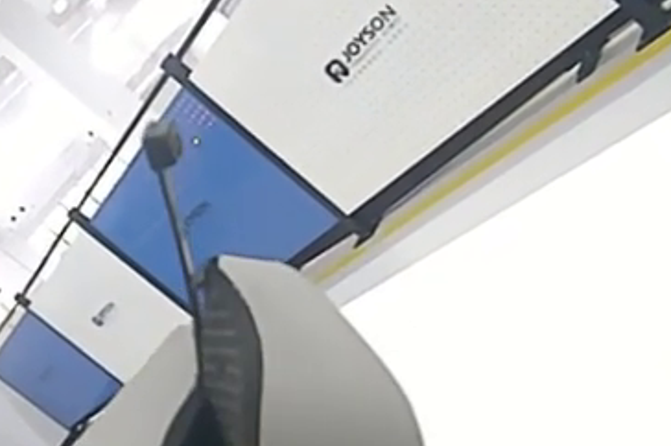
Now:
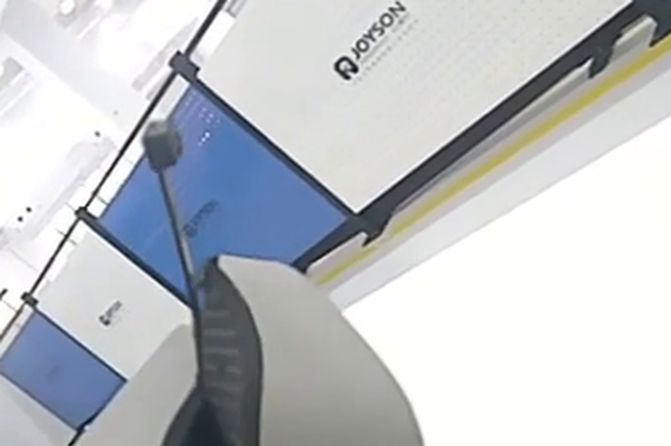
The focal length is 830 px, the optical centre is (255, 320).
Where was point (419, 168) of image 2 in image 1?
[410, 170]
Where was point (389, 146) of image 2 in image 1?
[380, 148]
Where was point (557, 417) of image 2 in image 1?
[526, 423]
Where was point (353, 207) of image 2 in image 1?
[344, 209]
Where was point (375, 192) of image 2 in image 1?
[366, 194]
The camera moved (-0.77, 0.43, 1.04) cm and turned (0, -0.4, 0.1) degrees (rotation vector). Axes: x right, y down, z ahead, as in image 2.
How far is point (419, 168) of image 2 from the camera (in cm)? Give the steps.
Match in image 1: (410, 170)
Lens distortion: small
Without the rotation = (410, 170) rotated by (0, 0.4, -0.1) degrees = (416, 170)
Disparity in x = 416 - 419 = -3 px, too small to triangulate
Depth by eye: about 275.2 cm
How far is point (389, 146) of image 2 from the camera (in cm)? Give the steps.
Match in image 1: (380, 148)
Lens distortion: small
Without the rotation = (380, 148) rotated by (0, 0.4, -0.1) degrees = (386, 148)
Disparity in x = 386 - 389 = -3 px, too small to triangulate
Depth by eye: about 273.9 cm
